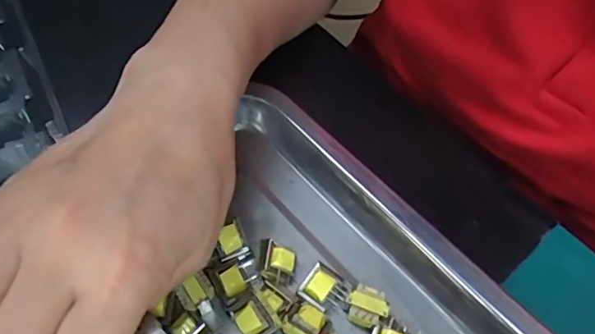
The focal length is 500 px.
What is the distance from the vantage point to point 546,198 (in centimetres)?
32.9

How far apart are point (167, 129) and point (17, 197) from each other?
2.24 inches

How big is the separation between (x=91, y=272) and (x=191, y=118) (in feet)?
0.23

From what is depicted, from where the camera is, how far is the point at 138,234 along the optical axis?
160mm

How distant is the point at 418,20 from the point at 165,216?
191 mm

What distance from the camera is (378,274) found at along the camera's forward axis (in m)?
0.26

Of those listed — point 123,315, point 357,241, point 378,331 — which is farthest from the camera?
point 357,241

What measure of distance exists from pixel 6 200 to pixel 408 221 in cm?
17.8

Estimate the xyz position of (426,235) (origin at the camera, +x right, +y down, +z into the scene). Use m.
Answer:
(0.064, 0.034, 0.250)

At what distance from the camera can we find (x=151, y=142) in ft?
0.60

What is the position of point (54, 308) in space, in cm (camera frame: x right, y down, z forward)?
(-7.6, 4.4, 15.3)

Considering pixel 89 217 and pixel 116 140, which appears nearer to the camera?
pixel 89 217

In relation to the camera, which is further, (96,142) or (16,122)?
(16,122)

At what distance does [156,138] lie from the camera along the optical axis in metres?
0.18

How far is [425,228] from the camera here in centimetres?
25.1

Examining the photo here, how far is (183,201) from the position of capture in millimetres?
177

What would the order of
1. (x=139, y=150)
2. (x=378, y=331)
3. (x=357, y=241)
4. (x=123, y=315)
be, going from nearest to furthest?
(x=123, y=315)
(x=139, y=150)
(x=378, y=331)
(x=357, y=241)

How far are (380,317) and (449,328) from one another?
3.5 centimetres

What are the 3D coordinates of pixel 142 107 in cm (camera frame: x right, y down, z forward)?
(-6.2, -2.4, 19.4)

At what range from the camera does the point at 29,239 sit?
0.521ft

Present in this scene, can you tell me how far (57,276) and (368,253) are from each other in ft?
0.52

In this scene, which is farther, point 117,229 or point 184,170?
point 184,170

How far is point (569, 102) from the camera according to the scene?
0.829ft
